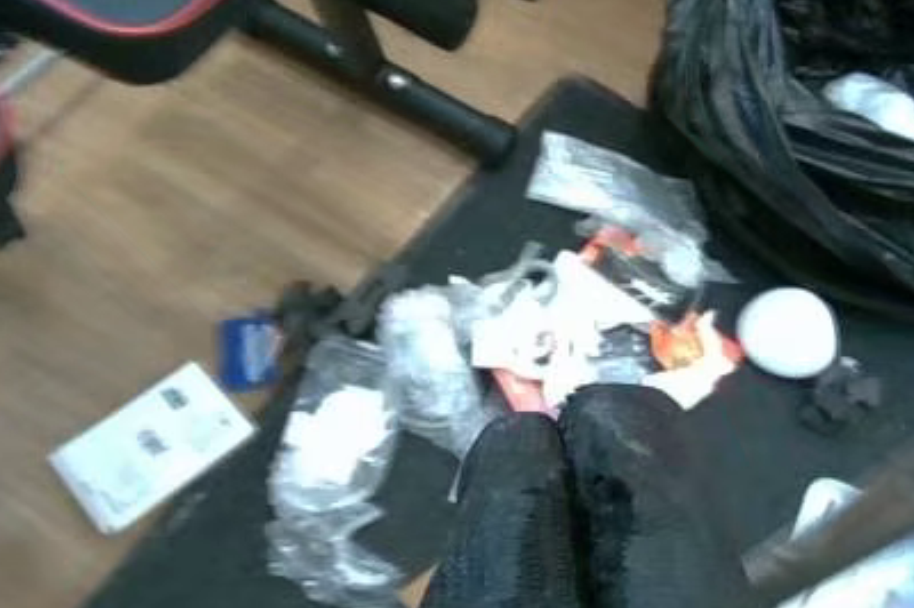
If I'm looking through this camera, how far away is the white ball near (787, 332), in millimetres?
Maybe 938 millimetres.
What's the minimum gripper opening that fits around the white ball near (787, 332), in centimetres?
10.3 centimetres or so.
